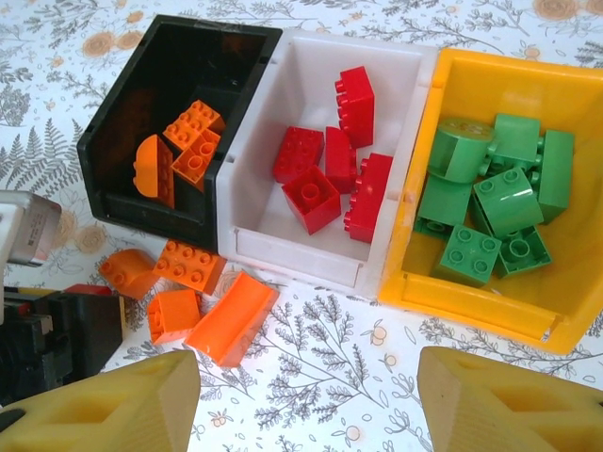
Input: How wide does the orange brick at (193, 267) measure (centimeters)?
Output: 3.1
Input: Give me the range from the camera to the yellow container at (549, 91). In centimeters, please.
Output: 25.3
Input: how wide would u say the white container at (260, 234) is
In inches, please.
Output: 4.7
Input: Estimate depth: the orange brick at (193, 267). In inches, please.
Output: 11.4
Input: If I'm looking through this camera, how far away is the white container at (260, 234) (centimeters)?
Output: 26.3
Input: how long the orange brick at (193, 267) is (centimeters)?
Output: 5.0
